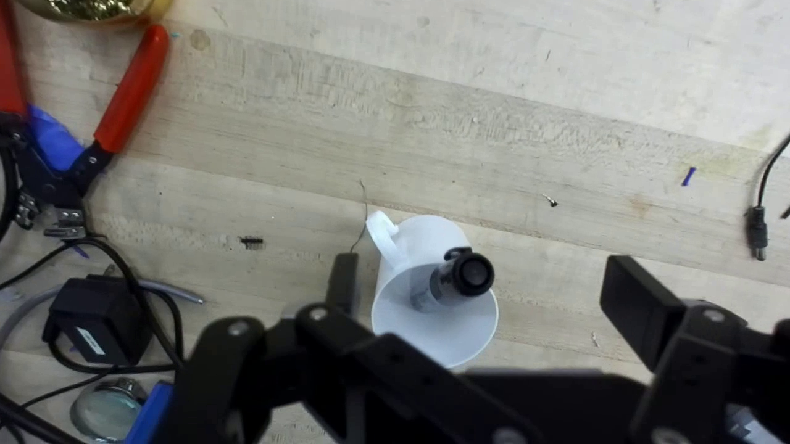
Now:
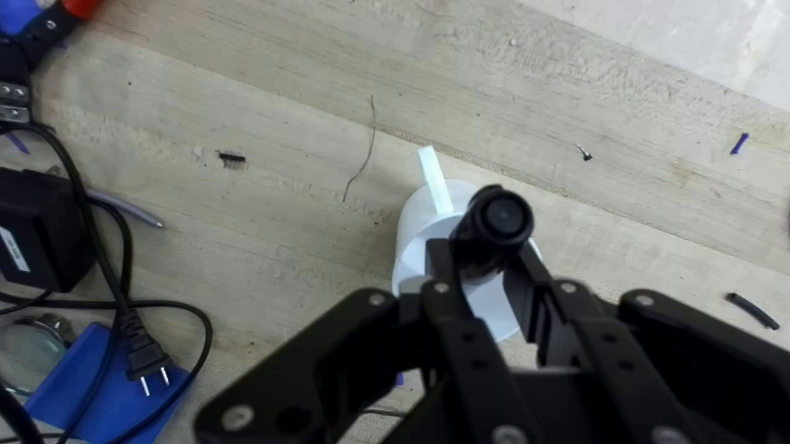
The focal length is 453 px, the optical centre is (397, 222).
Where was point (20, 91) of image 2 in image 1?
[75, 214]
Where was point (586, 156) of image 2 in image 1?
[553, 203]
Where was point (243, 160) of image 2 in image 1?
[261, 241]
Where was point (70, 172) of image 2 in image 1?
[123, 269]
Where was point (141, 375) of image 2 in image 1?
hidden
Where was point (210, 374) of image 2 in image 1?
hidden
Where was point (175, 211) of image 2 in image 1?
[211, 287]
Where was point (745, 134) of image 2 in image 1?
[693, 168]
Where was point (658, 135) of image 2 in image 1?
[614, 178]
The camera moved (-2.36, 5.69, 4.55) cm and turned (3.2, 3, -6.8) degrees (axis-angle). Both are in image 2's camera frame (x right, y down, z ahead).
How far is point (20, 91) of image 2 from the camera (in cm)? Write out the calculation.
Same point in image 1: (75, 214)
Lens distortion: small
With the camera's turn undone = (75, 214) rotated by (-3.2, -3, 6.8) degrees = (40, 198)
Disparity in y = 198 - 91 = 107 px
Pixels from centre = 198 - 222 = -24 px
Depth = (focal length · move down - pixels from centre · move ahead) / disparity = (453 · 5.69 - (-24) · 4.55) / 107 = (2577.57 - (-109.2)) / 107 = 2686.77 / 107 = 25.1 cm
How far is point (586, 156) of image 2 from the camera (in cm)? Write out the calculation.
Same point in image 1: (553, 203)
Lens distortion: small
With the camera's turn undone = (553, 203) rotated by (-3.2, -3, 6.8) degrees = (527, 245)
Disparity in y = 245 - 156 = 89 px
Pixels from centre = 245 - 222 = 23 px
Depth = (focal length · move down - pixels from centre · move ahead) / disparity = (453 · 5.69 - 23 · 4.55) / 89 = (2577.57 - 104.65) / 89 = 2472.92 / 89 = 27.8 cm
